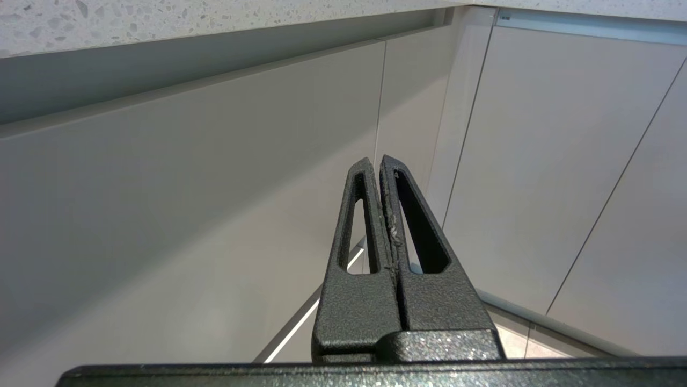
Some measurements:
The point at <507, 262> and the point at <678, 85> differ in depth, and the closer of them is the point at <678, 85>.
Ranking the point at <536, 206> and the point at <177, 21> by depth, the farther comes out as the point at <536, 206>.
The depth of the point at <488, 229> is 0.915 meters.
The direct distance between the point at <507, 262> and the point at <629, 130> works out to 0.422 meters.
In the depth comparison of the point at <629, 130> and the point at <605, 342>, the closer one is the point at <629, 130>.
The point at <678, 85> lies at a distance from the point at <605, 342> of about 0.655 meters.
